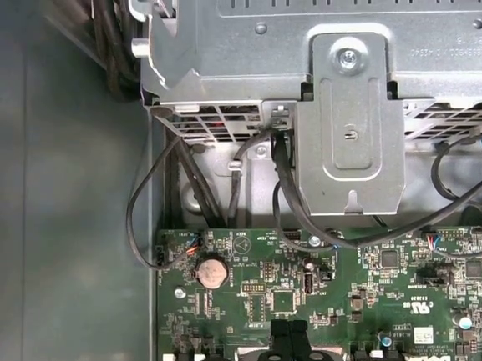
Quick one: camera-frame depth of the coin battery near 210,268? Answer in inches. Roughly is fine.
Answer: about 9in
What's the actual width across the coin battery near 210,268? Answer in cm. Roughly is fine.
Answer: about 2cm
